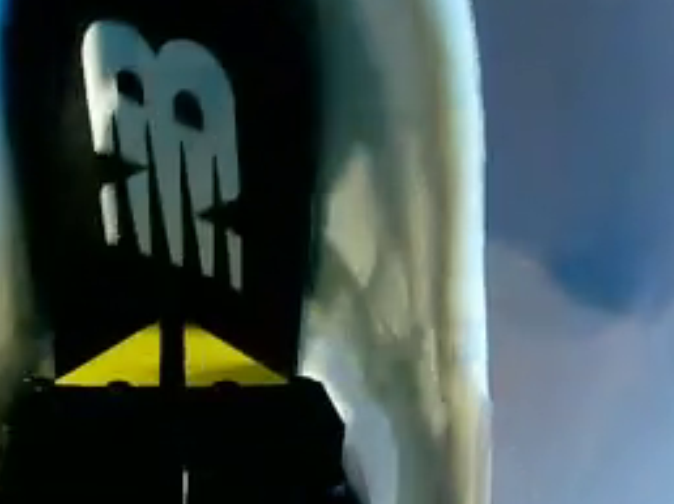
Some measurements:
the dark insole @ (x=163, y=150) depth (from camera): 9.7 centimeters.
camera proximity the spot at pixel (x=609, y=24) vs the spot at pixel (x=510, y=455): The spot at pixel (x=609, y=24).
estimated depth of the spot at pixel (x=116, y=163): 9.6 centimeters.
